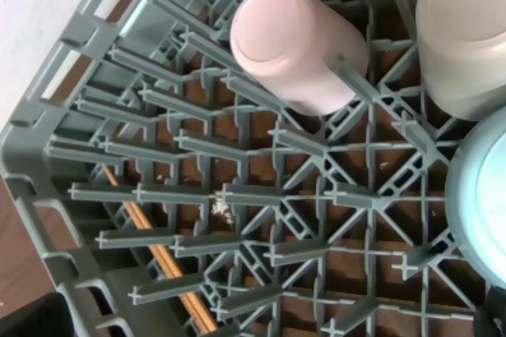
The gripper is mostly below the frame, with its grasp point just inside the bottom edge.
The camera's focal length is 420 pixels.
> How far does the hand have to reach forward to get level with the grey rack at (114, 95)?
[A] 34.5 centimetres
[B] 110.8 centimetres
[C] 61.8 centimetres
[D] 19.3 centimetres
[A] 34.5 centimetres
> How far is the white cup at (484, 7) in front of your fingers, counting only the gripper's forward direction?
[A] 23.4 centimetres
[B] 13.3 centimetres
[B] 13.3 centimetres
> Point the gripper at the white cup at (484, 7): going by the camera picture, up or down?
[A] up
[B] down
[A] up
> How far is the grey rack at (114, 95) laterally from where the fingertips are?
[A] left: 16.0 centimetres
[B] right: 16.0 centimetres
[A] left: 16.0 centimetres
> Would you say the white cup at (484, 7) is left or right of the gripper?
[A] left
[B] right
[B] right
